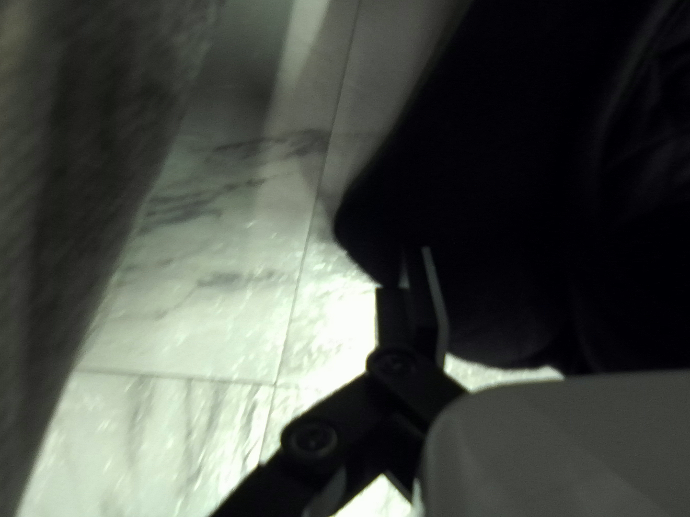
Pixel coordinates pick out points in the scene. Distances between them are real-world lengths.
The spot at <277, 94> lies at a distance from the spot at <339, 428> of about 12.1cm.
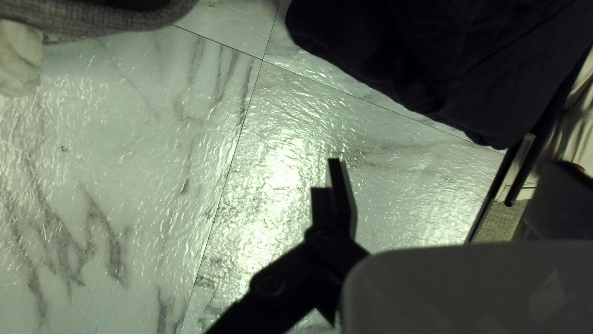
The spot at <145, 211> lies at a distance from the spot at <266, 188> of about 9.6cm.
